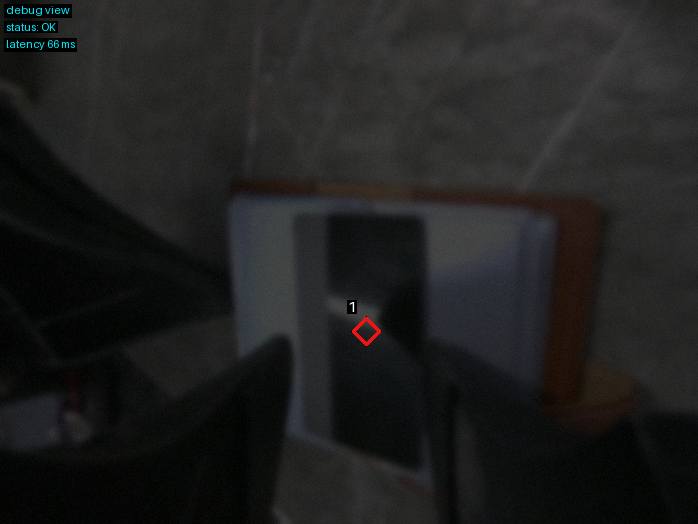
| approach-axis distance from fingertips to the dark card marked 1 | 1.2 centimeters |
